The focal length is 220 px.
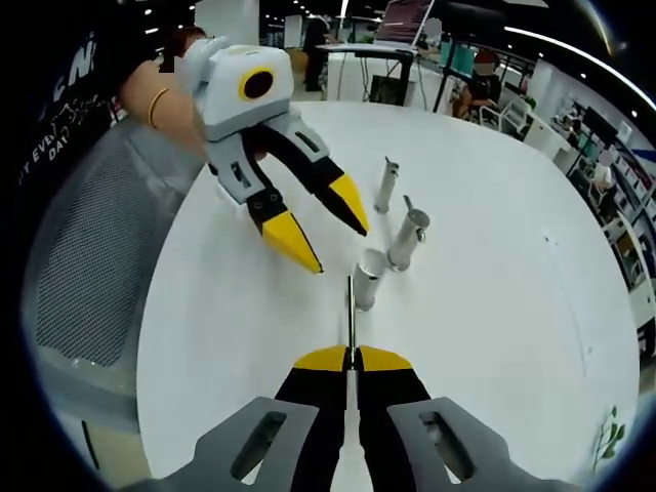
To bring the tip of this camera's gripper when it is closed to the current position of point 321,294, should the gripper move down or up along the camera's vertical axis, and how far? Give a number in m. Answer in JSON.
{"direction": "up", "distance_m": 0.023}

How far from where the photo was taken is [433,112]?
1.467 metres

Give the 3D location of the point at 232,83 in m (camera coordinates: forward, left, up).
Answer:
(0.091, 0.068, 0.103)

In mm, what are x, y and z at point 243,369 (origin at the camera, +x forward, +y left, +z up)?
(144, 80, -97)

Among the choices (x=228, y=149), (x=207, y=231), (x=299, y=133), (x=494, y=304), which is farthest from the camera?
(x=207, y=231)

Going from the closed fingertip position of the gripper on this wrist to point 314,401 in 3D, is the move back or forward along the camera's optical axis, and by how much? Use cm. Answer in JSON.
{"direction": "back", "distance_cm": 6.7}

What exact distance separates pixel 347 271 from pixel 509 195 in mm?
350

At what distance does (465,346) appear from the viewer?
0.162 meters

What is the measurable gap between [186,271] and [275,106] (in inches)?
7.26

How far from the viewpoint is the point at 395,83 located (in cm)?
161.5

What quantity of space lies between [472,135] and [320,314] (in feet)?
1.926

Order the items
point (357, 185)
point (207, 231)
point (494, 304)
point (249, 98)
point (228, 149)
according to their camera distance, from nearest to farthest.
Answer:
point (249, 98)
point (228, 149)
point (494, 304)
point (207, 231)
point (357, 185)

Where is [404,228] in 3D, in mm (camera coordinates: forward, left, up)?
(169, -50, 18)

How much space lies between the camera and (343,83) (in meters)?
1.523

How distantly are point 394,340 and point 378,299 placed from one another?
0.129 feet

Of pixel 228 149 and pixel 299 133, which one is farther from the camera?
pixel 299 133

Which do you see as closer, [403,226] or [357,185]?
[403,226]

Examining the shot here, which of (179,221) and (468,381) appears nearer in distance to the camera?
(468,381)

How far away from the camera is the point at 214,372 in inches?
5.42

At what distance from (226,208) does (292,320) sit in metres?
0.166

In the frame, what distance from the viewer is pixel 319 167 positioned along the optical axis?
0.510 ft

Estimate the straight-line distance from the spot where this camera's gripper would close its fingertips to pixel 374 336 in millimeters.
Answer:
50

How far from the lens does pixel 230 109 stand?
10.9cm

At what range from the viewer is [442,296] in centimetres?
19.1

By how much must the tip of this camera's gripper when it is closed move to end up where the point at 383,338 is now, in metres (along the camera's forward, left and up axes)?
(0.042, -0.031, -0.012)

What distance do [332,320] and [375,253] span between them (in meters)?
0.074

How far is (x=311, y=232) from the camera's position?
22.5 cm
